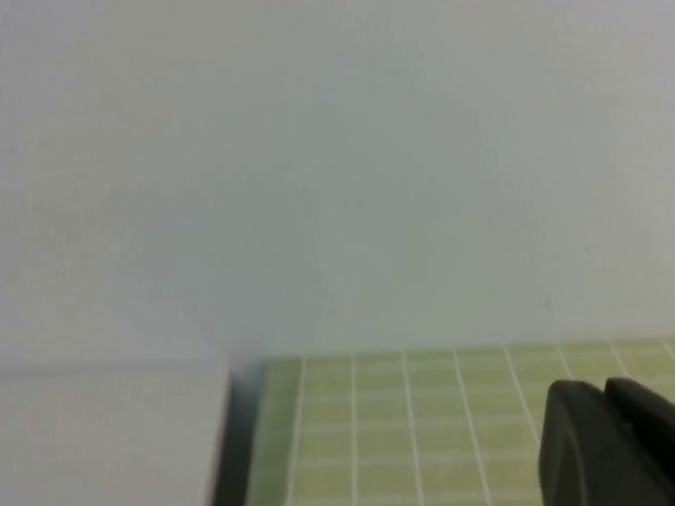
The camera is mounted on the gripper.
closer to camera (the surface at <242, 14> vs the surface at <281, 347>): surface at <242, 14>
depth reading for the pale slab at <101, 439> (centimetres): 58.4
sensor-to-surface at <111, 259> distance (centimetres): 61.1
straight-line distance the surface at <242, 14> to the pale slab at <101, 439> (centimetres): 37.8
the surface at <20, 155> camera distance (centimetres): 56.2
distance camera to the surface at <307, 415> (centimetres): 58.9
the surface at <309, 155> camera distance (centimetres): 56.1
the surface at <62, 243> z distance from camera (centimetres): 60.4
